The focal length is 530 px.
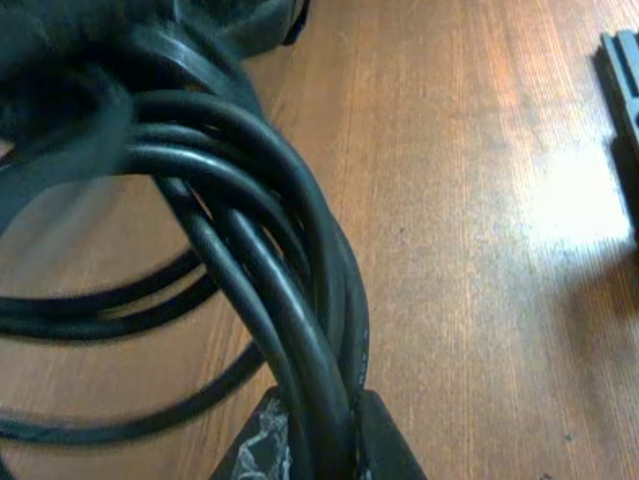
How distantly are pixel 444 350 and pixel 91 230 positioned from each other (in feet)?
1.223

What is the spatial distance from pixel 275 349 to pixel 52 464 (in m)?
0.411

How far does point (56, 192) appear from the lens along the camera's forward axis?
0.093 metres

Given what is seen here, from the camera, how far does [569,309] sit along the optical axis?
0.379 metres

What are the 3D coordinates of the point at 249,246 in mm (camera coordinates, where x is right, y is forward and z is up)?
(-13, 97, -1)

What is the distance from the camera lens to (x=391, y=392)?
1.246 feet

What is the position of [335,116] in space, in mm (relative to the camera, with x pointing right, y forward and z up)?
(17, 549, 129)

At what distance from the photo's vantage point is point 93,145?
3.69 inches

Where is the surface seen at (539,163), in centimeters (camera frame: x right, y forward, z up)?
(19.2, 45.5, 6.7)

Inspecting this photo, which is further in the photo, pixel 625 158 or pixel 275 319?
pixel 625 158

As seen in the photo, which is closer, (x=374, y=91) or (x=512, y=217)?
(x=512, y=217)

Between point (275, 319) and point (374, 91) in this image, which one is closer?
point (275, 319)

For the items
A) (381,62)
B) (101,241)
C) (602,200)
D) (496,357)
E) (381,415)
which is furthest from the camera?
(381,62)

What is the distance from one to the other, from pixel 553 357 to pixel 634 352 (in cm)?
5.3

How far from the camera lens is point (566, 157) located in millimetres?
451

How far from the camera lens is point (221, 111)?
0.329ft

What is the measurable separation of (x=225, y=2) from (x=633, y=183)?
0.411 meters

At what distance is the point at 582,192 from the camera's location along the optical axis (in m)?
0.428

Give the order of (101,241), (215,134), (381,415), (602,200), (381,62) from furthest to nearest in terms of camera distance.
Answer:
(381,62) → (101,241) → (602,200) → (215,134) → (381,415)

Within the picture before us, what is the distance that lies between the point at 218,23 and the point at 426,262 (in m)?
0.336

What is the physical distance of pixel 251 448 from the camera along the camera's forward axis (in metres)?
0.071

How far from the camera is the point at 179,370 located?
1.418 feet
